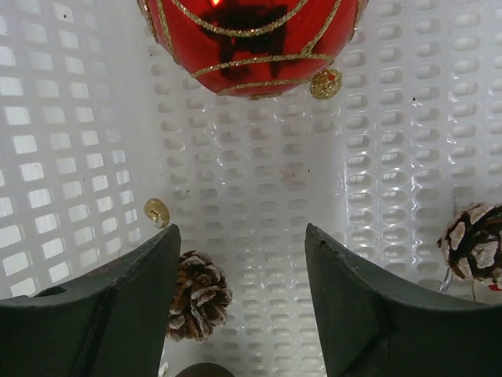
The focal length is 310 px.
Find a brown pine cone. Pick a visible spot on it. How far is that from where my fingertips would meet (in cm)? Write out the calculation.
Where the fingertips would meet: at (243, 233), depth ≈ 14.9 cm
Brown pine cone: at (469, 243), depth ≈ 14.4 cm
Forward = object depth − fingertip depth = 14.4 − 14.9 = -0.5 cm
Right of the fingertips ≈ 10.8 cm
Down from the fingertips ≈ 0.5 cm
Total distance = √(forward² + right² + down²) = √((-0.5)² + 10.8² + 0.5²) = 10.8 cm
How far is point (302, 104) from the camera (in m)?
0.152
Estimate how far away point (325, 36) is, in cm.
9.7
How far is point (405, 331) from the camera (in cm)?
5.7
